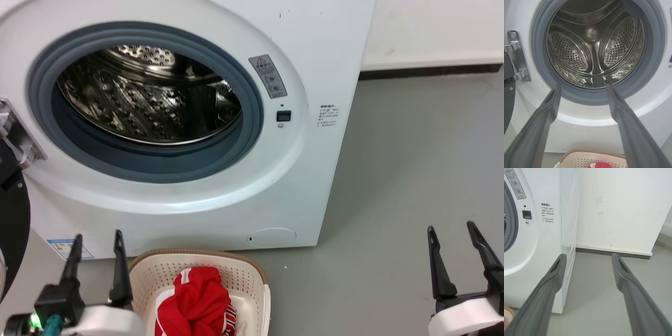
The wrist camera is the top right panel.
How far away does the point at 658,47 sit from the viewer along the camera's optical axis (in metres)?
0.285

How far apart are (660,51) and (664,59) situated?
0.086ft

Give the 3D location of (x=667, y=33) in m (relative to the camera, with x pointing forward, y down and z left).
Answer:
(0.270, -0.123, -0.192)

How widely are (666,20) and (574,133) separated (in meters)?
0.449

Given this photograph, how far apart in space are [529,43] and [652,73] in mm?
346

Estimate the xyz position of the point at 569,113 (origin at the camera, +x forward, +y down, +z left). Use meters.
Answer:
(0.417, 0.109, 0.067)

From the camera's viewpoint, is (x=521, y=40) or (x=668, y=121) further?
(x=668, y=121)

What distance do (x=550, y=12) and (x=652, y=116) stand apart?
42.7 centimetres

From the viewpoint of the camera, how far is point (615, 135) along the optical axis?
1.476ft

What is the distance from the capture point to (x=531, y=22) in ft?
0.853

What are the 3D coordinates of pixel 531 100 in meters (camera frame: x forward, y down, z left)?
(0.369, 0.054, 0.182)

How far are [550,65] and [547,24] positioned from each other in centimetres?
13.1

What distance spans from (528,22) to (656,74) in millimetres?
364

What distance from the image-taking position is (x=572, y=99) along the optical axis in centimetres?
38.1

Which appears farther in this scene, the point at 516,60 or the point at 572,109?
the point at 572,109

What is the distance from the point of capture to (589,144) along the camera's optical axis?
487 mm

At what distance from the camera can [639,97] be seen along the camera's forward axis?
0.375 metres

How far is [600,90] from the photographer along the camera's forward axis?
43.2 centimetres

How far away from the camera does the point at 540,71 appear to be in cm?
32.5

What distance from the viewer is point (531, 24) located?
0.261 meters
